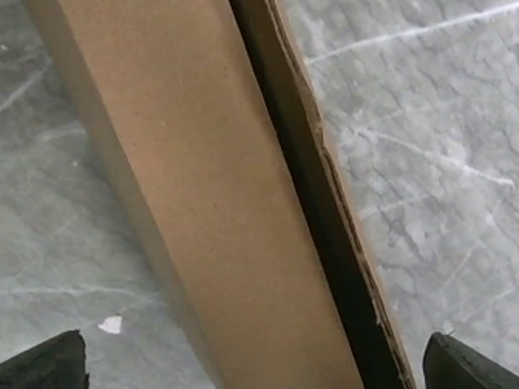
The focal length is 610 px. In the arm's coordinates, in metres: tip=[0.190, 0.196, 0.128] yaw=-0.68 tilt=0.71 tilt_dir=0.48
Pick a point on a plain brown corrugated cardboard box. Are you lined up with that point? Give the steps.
Plain brown corrugated cardboard box: at (152, 5)
Where the gripper would land, going straight down: (248, 342)
Error right in the picture: about -0.020 m
Error up in the picture: about 0.078 m
Picture right, in the arm's axes = (cos(yaw), sin(yaw)) = (cos(-0.68), sin(-0.68)) = (0.778, -0.629)
Picture up, in the arm's axes = (-sin(yaw), cos(yaw)) = (0.629, 0.778)
Move = error right * picture right + error up * picture up = -0.020 * (0.778, -0.629) + 0.078 * (0.629, 0.778) = (0.034, 0.073) m
New position = tip + move = (0.190, 0.196) + (0.034, 0.073) = (0.224, 0.269) m
Length of the move = sqrt(0.034^2 + 0.073^2) = 0.081 m
Lined up (within 0.02 m)? 0.081 >= 0.02, so no
